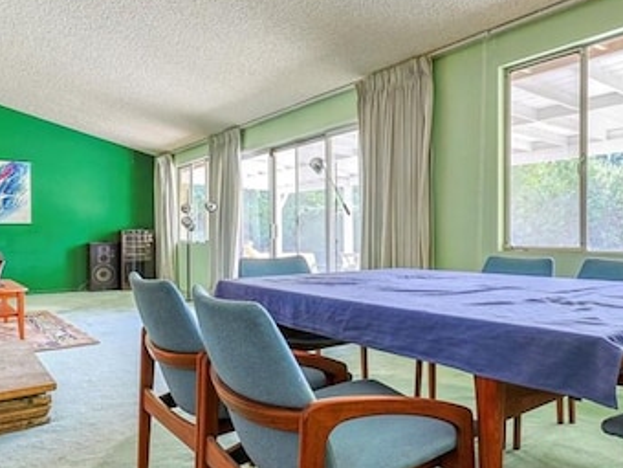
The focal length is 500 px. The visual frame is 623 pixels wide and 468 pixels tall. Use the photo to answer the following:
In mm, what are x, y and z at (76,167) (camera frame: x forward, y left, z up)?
(9314, 3858, 1106)

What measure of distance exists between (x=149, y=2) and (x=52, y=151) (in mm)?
5816

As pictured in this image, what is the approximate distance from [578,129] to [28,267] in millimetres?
8518

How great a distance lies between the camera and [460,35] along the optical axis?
3762 millimetres

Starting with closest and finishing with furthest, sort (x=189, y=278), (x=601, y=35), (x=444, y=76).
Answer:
(x=601, y=35) → (x=444, y=76) → (x=189, y=278)

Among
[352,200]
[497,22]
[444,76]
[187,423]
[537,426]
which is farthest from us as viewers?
[352,200]

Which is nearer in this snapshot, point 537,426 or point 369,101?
point 537,426

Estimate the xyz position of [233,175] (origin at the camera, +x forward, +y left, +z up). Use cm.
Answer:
(738, 102, 82)

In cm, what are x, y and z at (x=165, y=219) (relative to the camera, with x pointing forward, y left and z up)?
(934, 244, 25)

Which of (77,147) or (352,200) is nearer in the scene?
(352,200)

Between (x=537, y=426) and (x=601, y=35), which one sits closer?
(x=537, y=426)

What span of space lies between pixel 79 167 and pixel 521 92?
7.89 metres

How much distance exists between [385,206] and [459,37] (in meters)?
1.53

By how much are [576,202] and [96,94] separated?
606 centimetres

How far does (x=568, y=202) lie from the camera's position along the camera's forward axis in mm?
3200

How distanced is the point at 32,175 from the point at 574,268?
8.54m

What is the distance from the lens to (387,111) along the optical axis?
455 cm

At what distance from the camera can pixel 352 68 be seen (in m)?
4.66

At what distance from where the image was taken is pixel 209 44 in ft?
15.4

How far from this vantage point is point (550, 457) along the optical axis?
1941 mm

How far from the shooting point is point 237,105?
630 cm

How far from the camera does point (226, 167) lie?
7504 millimetres

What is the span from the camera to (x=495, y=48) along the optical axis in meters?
3.64
